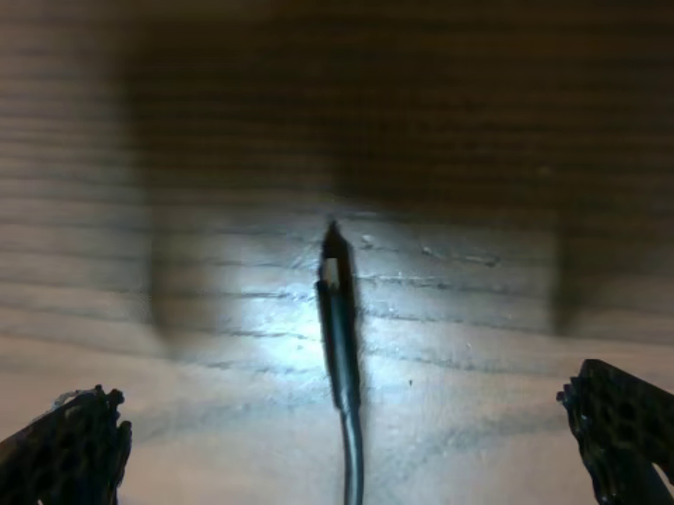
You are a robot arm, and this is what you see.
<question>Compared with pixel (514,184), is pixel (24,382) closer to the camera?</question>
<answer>No.</answer>
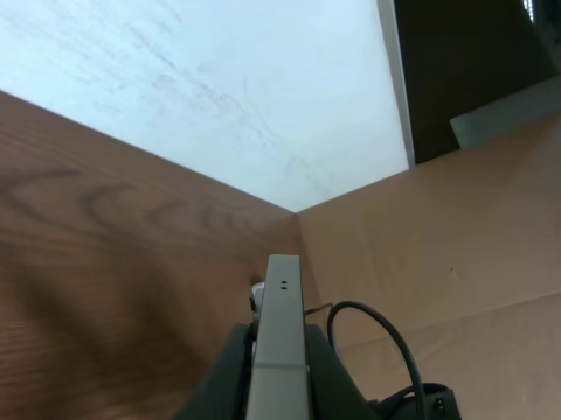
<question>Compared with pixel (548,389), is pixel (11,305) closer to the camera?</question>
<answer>Yes.</answer>
